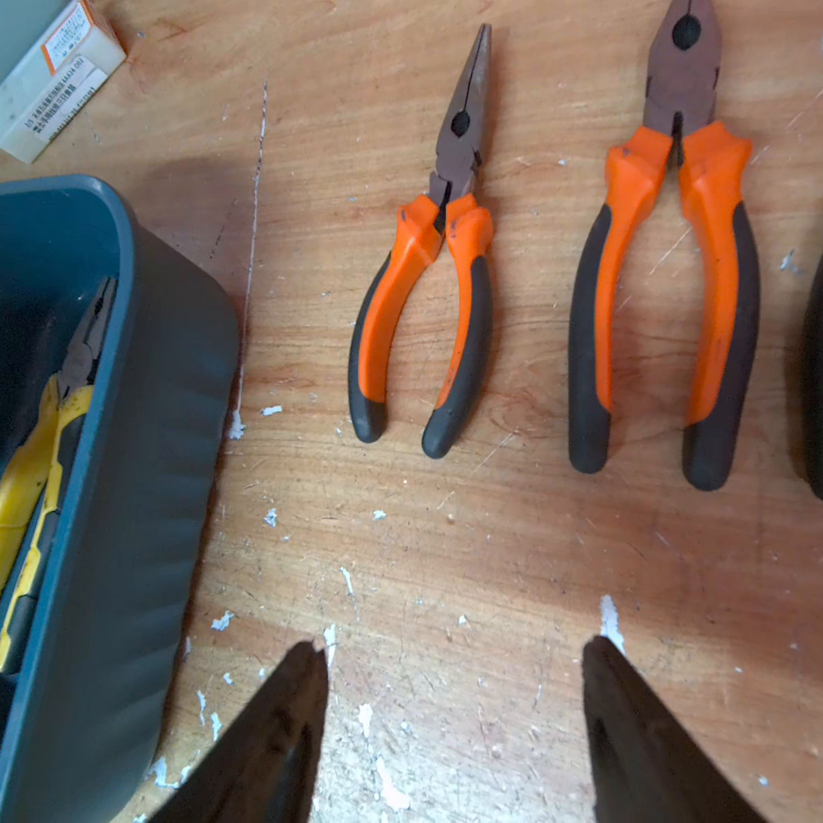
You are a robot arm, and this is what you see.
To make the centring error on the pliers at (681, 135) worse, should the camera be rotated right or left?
left
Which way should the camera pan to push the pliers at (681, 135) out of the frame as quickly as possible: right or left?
left
